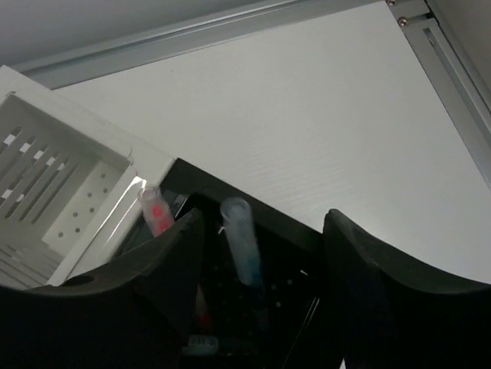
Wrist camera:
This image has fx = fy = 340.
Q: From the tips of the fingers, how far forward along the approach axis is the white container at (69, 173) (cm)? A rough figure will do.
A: Close to 7 centimetres.
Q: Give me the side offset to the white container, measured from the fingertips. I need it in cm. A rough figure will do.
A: 14 centimetres to the left, approximately.
